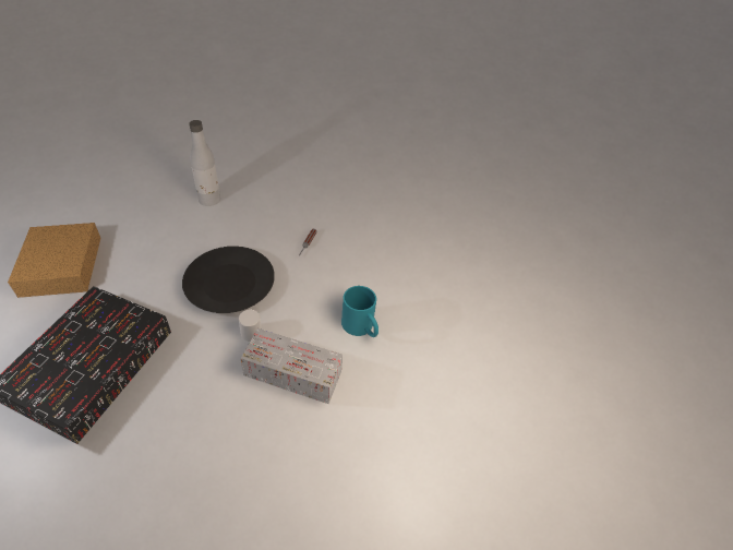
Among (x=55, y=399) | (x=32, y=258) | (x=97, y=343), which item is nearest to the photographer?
(x=55, y=399)

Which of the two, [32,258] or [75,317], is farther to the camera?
[32,258]

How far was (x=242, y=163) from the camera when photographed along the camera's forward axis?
4.789 feet

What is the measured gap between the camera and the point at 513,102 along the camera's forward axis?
182.6 centimetres

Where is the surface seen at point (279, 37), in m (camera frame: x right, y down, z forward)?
(-0.374, -1.017, 2.104)

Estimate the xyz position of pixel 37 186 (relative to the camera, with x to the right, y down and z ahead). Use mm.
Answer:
(-922, -250, 1317)

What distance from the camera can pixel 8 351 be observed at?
0.953m

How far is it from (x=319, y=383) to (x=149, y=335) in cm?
35.3

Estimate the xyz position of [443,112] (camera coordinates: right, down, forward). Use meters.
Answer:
(0.260, -0.557, 1.742)

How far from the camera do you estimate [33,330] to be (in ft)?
3.262

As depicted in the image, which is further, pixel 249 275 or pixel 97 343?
pixel 249 275

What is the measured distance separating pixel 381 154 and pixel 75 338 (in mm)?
1000

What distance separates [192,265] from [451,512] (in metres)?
0.746

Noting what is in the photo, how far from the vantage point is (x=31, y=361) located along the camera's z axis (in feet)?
2.889

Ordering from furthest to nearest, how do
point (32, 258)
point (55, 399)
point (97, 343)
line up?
point (32, 258), point (97, 343), point (55, 399)

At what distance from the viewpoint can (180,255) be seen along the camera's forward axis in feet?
3.864

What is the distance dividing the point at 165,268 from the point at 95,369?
0.324 metres

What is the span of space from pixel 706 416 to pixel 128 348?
3.634ft

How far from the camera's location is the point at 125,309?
0.983 m

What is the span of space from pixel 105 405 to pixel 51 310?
0.995ft

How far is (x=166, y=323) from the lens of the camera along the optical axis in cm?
99.3

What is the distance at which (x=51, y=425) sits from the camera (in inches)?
32.29
